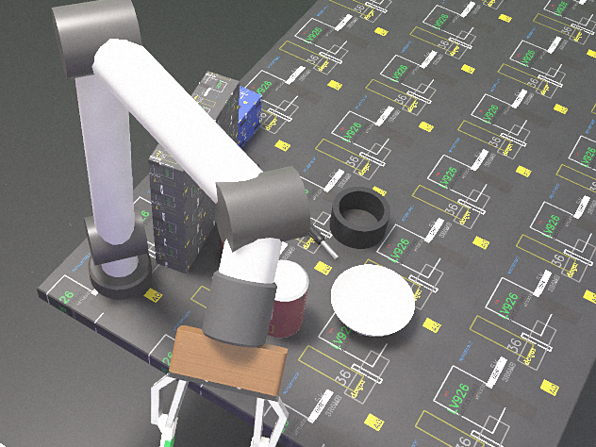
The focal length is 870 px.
From where this photo was taken, how far away is point (214,51)? Use m. Number only. 2.75
Depth order question: does point (157,53) come after point (518,367) going away from the camera? Yes
distance from camera to the bowl at (372,300)? Use m. Number only. 1.39
Which one's further back, point (343,209) or the can at (289,299)? point (343,209)
Seen from the camera, which is farther off, point (107,156) or point (366,276)? point (366,276)
Where along the depth axis is point (304,303), counting from the camera? Use m. Number only. 1.29
